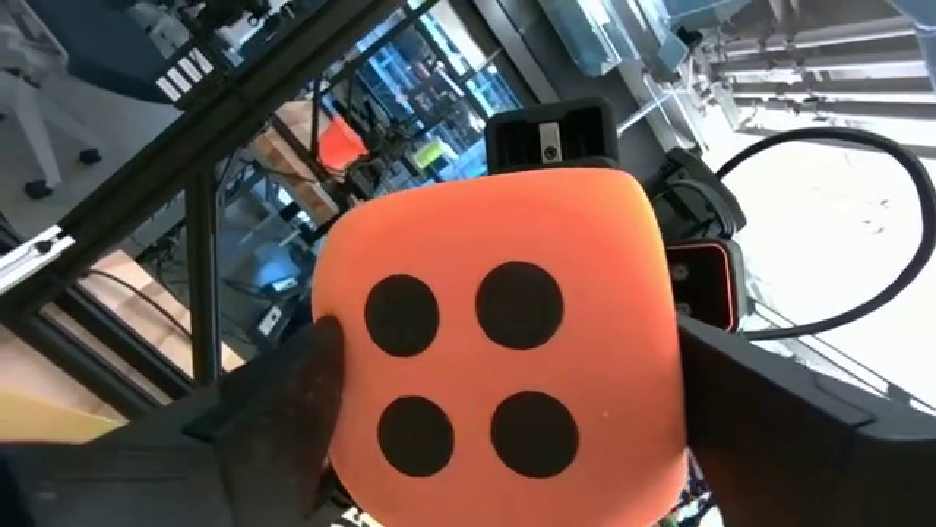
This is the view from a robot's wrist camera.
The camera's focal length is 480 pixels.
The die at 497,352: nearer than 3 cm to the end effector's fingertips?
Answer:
Yes.
